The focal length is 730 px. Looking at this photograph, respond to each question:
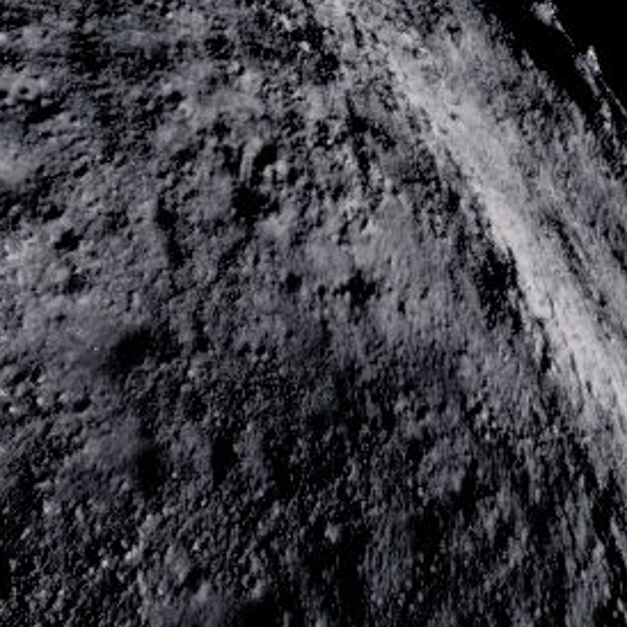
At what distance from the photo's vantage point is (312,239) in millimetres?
15645

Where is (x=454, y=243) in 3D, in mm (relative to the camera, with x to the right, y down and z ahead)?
(4474, -2151, 22210)

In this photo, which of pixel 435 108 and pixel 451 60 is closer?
pixel 435 108

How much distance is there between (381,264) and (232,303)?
18.3 feet

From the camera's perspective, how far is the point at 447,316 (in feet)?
59.9

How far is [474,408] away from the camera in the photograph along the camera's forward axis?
16.2 m

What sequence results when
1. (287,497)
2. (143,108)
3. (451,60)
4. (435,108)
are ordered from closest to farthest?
(287,497), (143,108), (435,108), (451,60)

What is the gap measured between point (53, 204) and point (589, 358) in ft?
73.8

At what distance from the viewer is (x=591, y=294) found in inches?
1615

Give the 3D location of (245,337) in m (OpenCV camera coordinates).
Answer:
(-1.00, 0.40, 12.32)

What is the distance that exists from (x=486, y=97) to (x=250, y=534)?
49382 mm

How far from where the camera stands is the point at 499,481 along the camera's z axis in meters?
15.0

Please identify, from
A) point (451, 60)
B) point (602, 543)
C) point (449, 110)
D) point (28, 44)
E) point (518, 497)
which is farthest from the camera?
point (451, 60)

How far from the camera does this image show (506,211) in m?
34.2

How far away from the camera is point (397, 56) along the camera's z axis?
118 ft

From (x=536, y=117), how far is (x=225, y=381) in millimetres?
58834

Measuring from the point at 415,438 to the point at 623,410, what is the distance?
16.5 m

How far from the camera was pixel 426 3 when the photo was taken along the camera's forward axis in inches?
2196

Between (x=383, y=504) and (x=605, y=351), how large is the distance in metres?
24.1

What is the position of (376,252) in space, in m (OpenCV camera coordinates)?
(1.62, -1.44, 17.42)

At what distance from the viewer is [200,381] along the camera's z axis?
11076 mm

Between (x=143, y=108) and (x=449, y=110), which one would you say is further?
(x=449, y=110)
